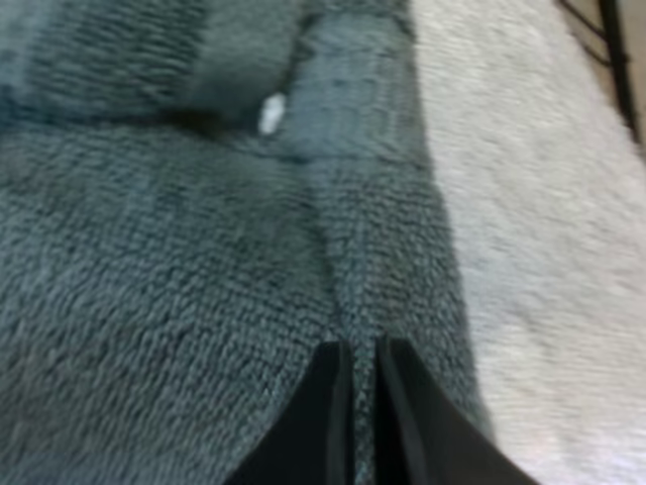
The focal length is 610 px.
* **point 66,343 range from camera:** 12 cm
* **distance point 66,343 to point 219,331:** 3 cm
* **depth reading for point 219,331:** 13 cm
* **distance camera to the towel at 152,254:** 13 cm
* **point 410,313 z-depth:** 13 cm
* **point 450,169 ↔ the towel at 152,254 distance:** 7 cm
